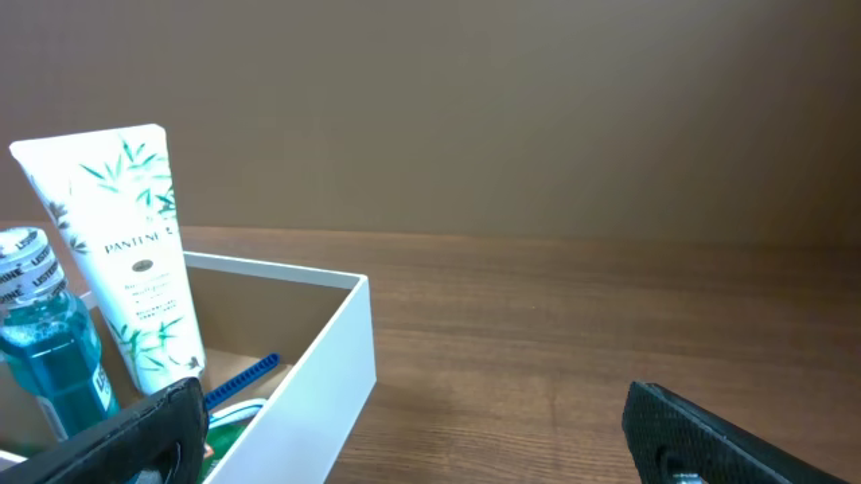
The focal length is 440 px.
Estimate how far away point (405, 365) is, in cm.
38.4
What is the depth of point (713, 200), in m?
0.578
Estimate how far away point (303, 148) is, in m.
0.592
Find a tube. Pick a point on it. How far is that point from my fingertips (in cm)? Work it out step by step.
Where the fingertips would meet: pixel (425, 400), depth ≈ 9.5 cm
Tube: pixel (128, 256), depth ≈ 27.7 cm
Forward = object depth - fingertip depth = 27.7 - 9.5 = 18.2 cm
Right of the fingertips ≈ -19.0 cm
Down from the fingertips ≈ -2.5 cm
Distance = sqrt(forward^2 + right^2 + down^2) = sqrt(18.2^2 + (-19.0)^2 + (-2.5)^2) = 26.4 cm
